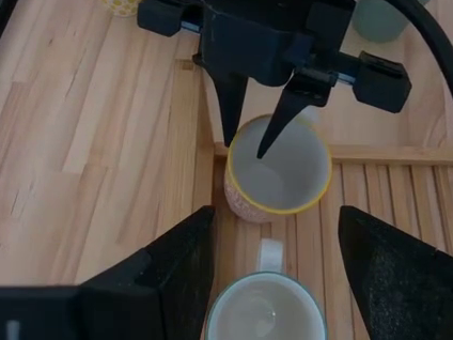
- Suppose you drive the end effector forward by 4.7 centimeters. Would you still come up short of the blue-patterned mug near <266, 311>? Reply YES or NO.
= YES
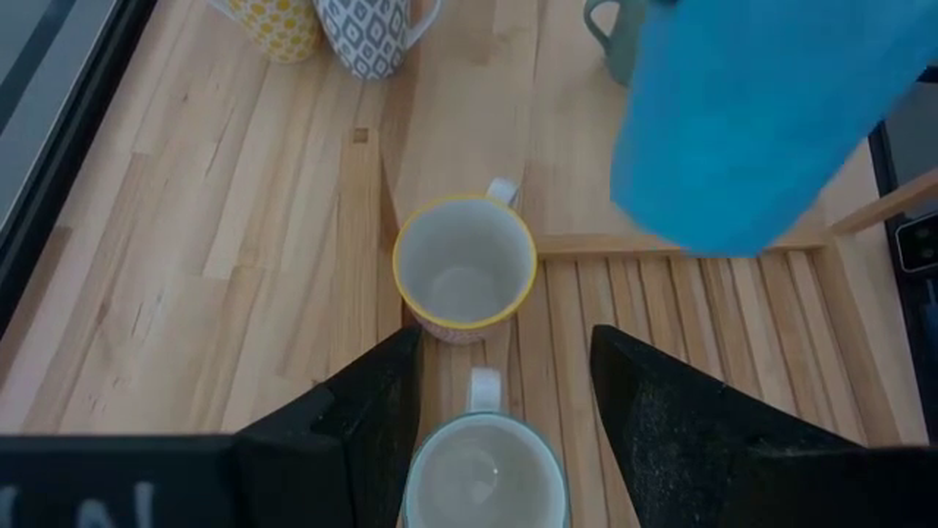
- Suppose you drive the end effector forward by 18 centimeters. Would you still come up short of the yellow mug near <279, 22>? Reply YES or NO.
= YES
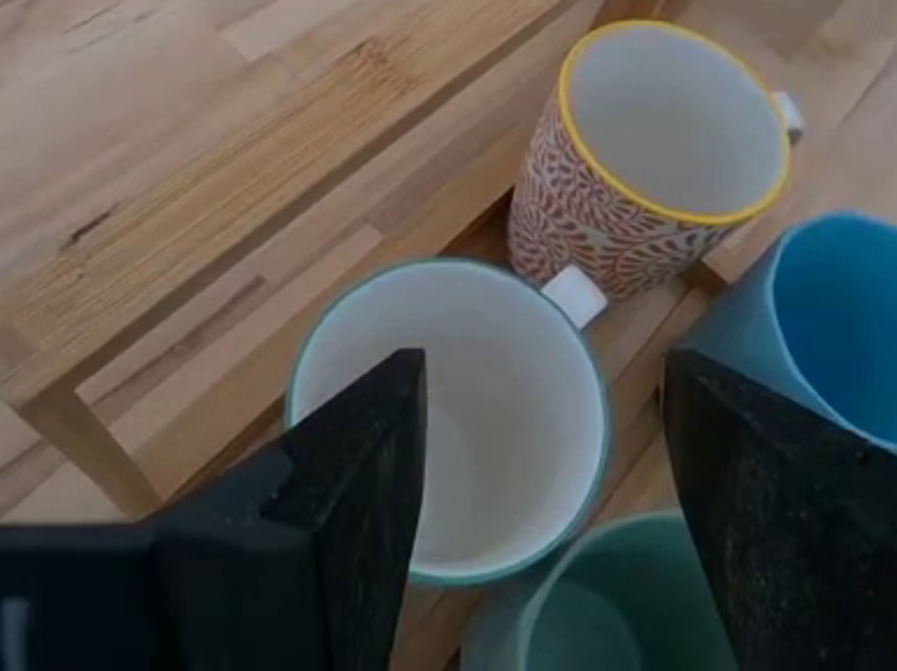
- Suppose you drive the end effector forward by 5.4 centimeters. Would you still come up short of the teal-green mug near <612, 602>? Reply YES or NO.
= YES
